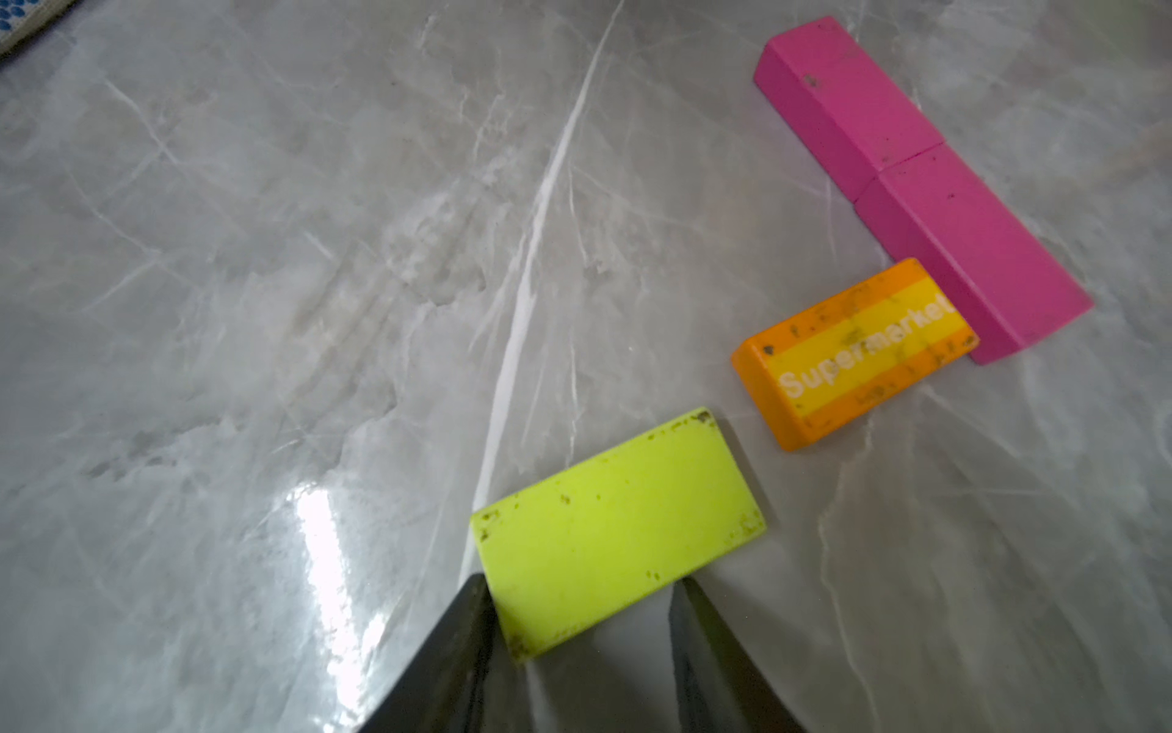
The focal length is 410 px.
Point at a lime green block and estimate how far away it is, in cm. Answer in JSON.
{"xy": [604, 532], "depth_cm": 9.0}
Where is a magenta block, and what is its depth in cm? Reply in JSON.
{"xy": [934, 215], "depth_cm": 12.1}
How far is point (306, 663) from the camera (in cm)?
9.4
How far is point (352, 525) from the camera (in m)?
0.103
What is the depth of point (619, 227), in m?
0.133
